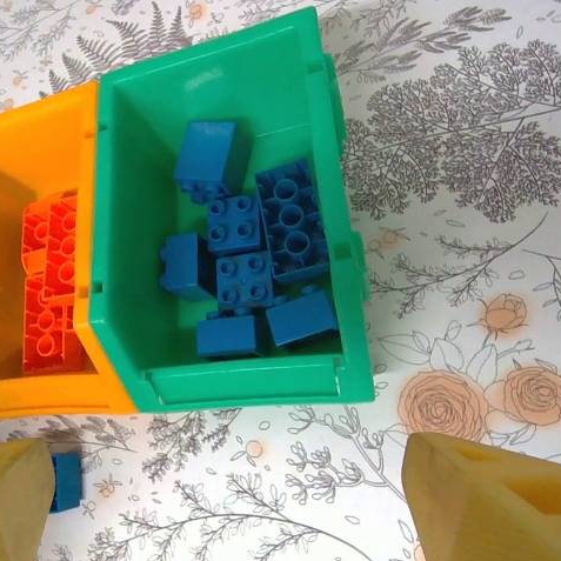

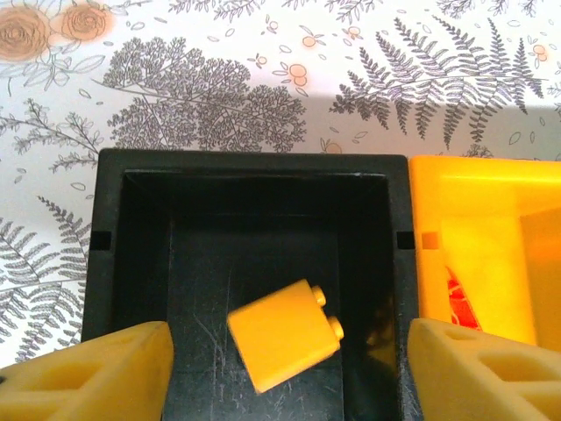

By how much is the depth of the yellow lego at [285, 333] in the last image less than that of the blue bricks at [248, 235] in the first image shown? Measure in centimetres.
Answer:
9.5 centimetres.
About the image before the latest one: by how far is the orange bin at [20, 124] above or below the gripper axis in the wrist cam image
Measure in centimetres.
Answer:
4.2 centimetres up.
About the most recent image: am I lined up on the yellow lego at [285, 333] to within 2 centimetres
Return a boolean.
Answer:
False
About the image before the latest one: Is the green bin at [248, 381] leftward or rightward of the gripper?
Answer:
Right.
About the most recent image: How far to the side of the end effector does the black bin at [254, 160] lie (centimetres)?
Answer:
1.3 centimetres to the left.
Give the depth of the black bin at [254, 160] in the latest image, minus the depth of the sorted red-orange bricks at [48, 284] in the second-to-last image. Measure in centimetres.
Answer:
-14.0 centimetres.
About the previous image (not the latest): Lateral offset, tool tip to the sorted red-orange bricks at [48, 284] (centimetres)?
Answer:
10.2 centimetres to the left.
